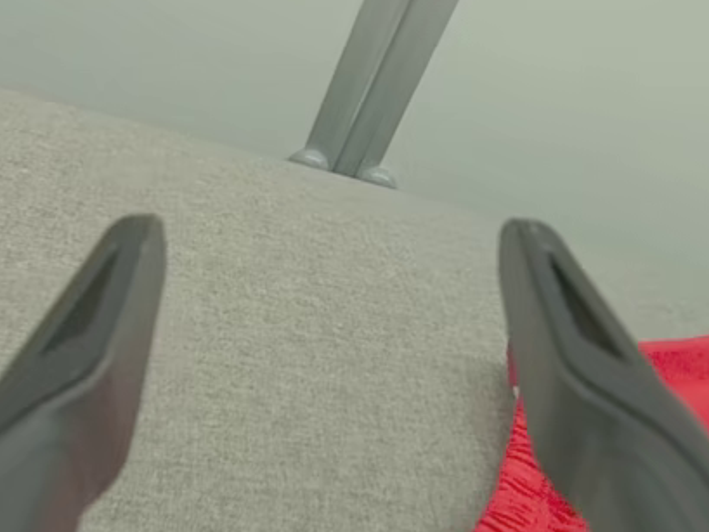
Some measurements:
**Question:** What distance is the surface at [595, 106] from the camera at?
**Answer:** 31.0 in

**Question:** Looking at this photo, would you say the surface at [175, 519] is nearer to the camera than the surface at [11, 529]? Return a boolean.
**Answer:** false

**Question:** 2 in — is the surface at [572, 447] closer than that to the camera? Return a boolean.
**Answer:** false

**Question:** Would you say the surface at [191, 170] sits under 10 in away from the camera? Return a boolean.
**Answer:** false

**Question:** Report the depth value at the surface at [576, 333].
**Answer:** 3.4 in

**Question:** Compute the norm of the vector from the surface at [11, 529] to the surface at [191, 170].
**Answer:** 13.2 in

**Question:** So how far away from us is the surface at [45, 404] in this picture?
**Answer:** 2.9 in

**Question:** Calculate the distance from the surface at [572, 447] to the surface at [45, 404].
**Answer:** 1.9 in

